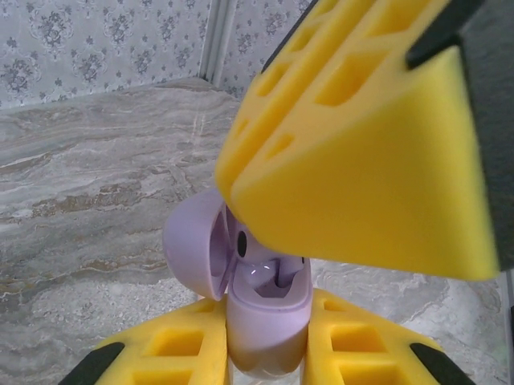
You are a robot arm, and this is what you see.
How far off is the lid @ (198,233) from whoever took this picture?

approx. 6.8 centimetres

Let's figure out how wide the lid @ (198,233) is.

approx. 1.8 centimetres

